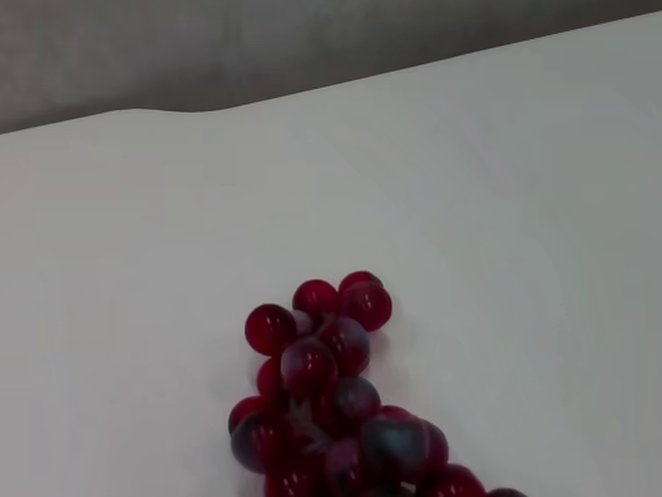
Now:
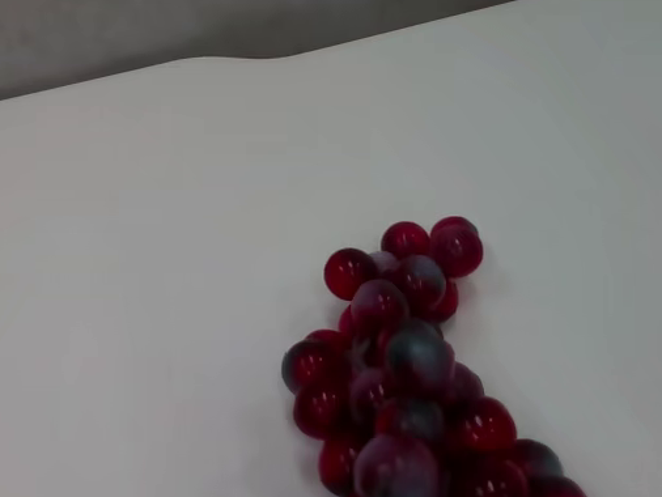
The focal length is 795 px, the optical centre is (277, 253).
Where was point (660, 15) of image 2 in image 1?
[564, 79]
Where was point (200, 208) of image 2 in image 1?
[125, 260]
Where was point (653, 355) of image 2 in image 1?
[547, 404]
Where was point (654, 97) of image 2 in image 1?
[556, 157]
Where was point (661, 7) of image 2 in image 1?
[565, 71]
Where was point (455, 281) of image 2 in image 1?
[369, 334]
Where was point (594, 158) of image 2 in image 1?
[499, 215]
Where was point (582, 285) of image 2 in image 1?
[484, 337]
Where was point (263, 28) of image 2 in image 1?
[193, 82]
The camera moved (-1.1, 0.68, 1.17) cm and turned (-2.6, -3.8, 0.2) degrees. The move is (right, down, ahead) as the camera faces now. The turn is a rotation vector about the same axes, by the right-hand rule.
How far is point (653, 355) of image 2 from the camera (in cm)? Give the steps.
Same point in image 1: (547, 404)
Lens distortion: small
With the camera's turn undone = (547, 404) rotated by (2.6, 3.8, -0.2) degrees = (605, 369)
Shift in x = 605 − 653 = -48 px
Pixels from centre = 605 − 277 = 328 px
Depth = (focal length × move right − pixels from centre × move ahead) / shift = (795 × (-1.1) − 328 × 1.17) / (-48) = (-874.5 − 383.76) / (-48) = -1258.26 / (-48) = 26.2 cm
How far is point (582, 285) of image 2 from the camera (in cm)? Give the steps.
Same point in image 1: (484, 337)
Lens distortion: small
With the camera's turn undone = (484, 337) rotated by (2.6, 3.8, -0.2) degrees = (541, 301)
Shift in x = 541 − 582 = -41 px
Pixels from centre = 541 − 277 = 264 px
Depth = (focal length × move right − pixels from centre × move ahead) / shift = (795 × (-1.1) − 264 × 1.17) / (-41) = (-874.5 − 308.88) / (-41) = -1183.38 / (-41) = 28.9 cm
